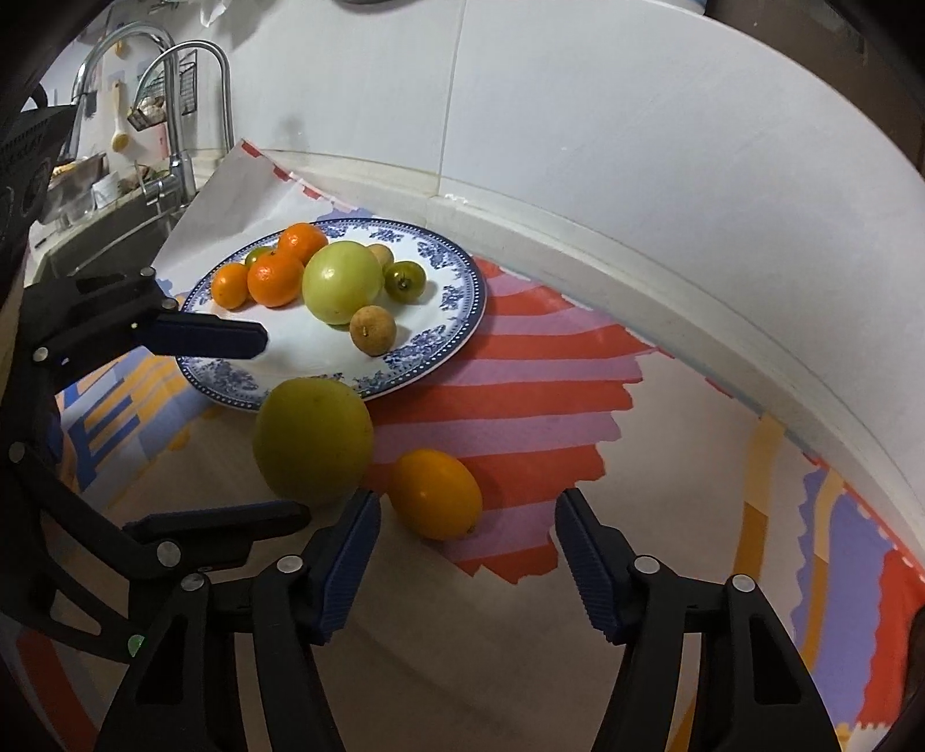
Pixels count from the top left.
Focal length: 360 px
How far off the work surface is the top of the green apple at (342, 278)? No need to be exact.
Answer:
0.05 metres
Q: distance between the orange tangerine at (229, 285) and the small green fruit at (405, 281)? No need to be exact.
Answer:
0.12 metres
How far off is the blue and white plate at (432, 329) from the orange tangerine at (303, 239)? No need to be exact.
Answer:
0.12 metres
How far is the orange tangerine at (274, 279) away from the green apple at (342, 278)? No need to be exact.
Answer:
0.06 metres
